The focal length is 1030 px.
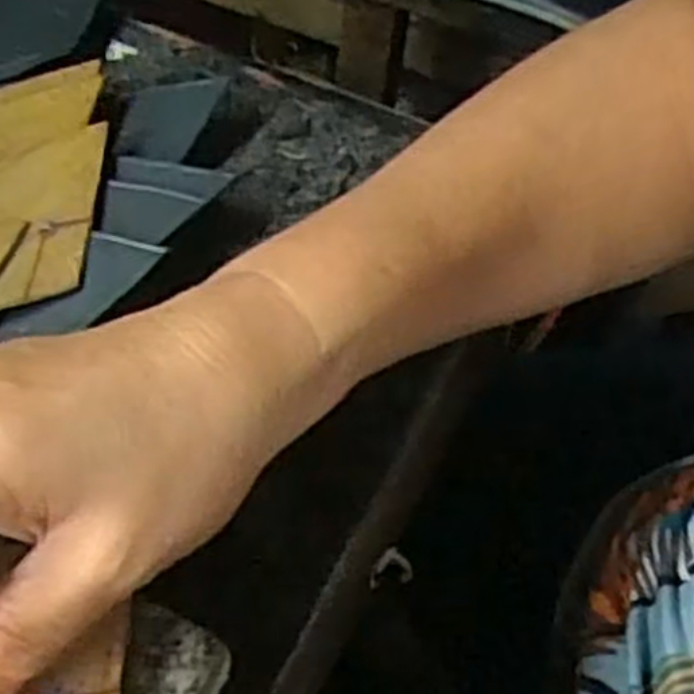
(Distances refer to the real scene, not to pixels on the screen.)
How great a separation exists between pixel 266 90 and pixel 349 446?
0.545ft

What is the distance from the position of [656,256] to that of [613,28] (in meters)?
0.077

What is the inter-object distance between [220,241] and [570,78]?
0.128 meters

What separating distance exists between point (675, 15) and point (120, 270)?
0.200 m

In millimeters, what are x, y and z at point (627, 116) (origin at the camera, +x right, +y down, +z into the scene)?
(84, -70, 314)

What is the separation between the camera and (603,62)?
0.325 metres

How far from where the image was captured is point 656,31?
0.335 meters

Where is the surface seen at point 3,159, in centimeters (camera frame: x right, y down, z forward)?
(-12.2, -6.6, 35.1)

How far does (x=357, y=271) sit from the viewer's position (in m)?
0.261

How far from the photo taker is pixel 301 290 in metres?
0.256

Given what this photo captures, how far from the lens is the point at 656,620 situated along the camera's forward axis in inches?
14.32

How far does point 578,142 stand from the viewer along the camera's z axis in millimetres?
309

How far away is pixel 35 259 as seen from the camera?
0.327 m

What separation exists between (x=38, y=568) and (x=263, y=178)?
0.618ft

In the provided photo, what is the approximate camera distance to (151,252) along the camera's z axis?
325 mm

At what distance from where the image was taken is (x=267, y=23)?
40.80 inches

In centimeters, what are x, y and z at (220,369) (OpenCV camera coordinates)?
(-2.9, 0.5, 23.3)

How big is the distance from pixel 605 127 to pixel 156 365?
0.531 feet
